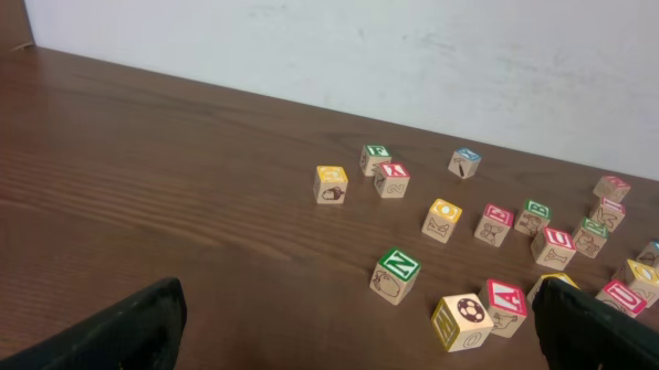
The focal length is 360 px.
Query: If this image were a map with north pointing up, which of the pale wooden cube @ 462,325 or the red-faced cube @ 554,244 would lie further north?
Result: the red-faced cube
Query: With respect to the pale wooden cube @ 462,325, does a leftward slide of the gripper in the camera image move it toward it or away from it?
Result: away from it
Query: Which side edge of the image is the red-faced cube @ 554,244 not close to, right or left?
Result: left
